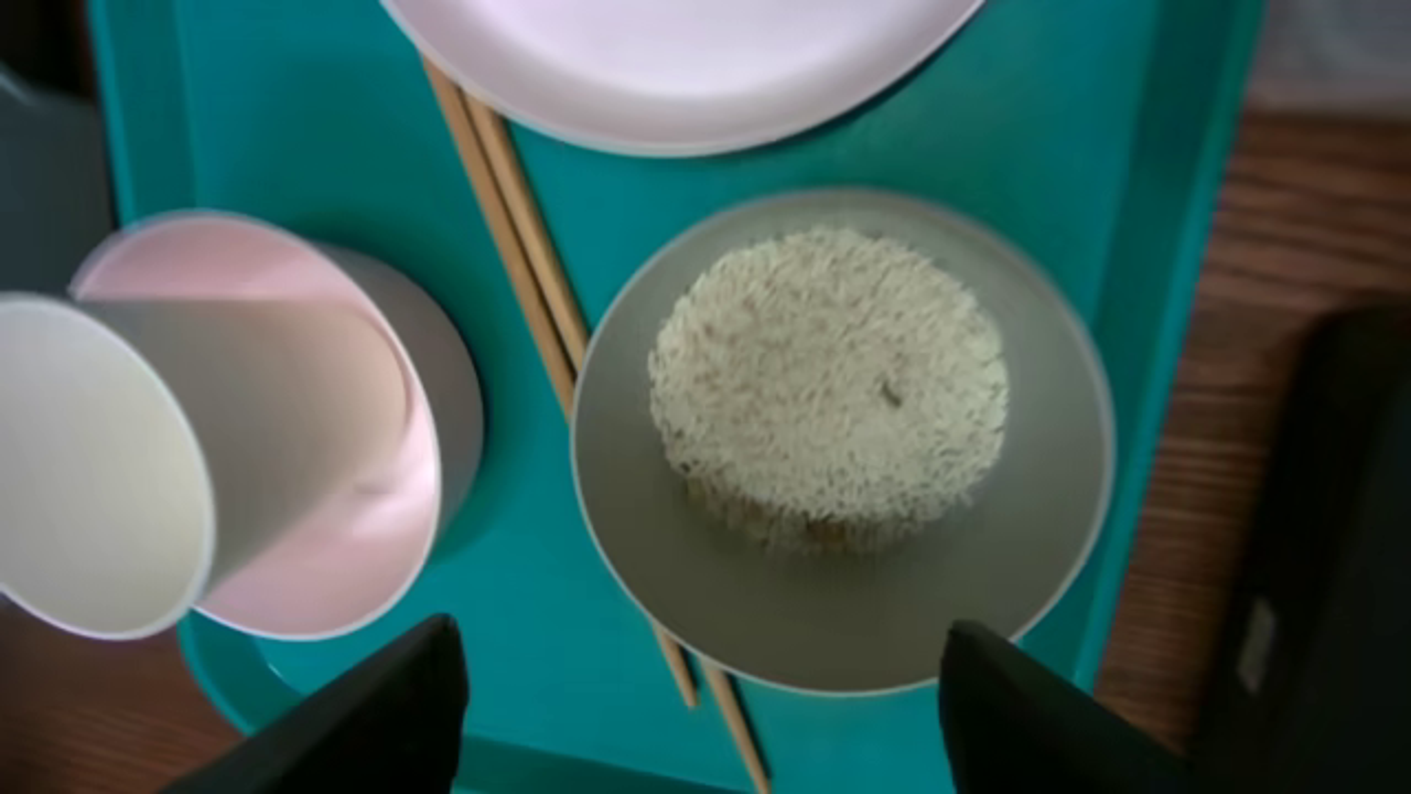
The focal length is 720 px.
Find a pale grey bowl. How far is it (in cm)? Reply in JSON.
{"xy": [821, 625], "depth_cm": 19.6}
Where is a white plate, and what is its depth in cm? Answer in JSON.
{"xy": [664, 78], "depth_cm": 18.7}
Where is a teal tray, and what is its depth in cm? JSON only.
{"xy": [1054, 129], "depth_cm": 17.8}
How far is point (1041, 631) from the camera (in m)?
0.21
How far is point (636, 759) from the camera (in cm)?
25.2
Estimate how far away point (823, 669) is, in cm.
18.4
